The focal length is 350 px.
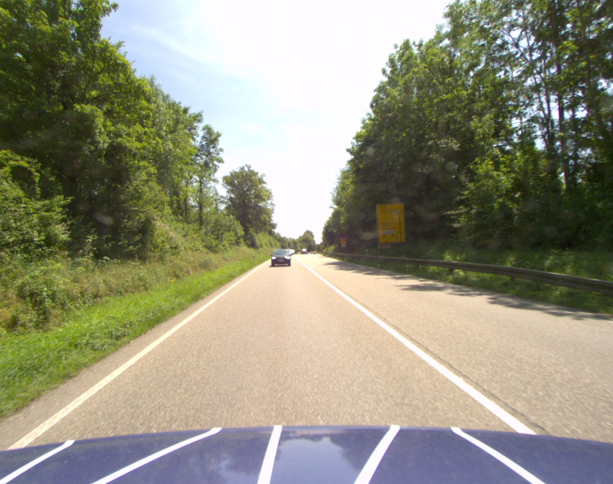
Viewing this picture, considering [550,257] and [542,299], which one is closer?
[542,299]

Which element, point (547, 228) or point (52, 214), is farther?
point (547, 228)

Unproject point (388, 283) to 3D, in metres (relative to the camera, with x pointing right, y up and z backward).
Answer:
(3.54, -1.85, -15.56)

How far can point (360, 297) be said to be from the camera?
11.5 meters

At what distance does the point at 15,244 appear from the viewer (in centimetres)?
889

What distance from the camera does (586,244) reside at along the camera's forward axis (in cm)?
1480

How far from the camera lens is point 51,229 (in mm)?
10579

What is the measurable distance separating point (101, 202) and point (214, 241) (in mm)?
20616

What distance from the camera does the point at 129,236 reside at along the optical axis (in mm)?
17085

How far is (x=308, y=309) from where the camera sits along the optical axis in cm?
948

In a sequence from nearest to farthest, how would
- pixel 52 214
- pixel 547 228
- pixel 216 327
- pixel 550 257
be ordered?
pixel 216 327 < pixel 52 214 < pixel 550 257 < pixel 547 228

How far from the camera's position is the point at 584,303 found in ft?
27.8

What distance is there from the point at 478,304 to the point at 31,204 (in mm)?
13739

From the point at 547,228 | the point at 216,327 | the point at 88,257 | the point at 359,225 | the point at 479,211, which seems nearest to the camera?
the point at 216,327

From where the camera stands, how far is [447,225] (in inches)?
1039

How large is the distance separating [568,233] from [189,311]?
15698mm

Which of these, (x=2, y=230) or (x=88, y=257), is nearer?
(x=2, y=230)

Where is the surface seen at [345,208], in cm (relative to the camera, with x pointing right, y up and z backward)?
(615, 548, -5861)

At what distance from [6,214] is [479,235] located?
66.5ft

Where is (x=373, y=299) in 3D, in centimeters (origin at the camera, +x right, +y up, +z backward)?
(203, -182, -1104)

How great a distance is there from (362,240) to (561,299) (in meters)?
41.7

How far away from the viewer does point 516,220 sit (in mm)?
17705

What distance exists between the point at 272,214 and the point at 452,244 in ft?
174
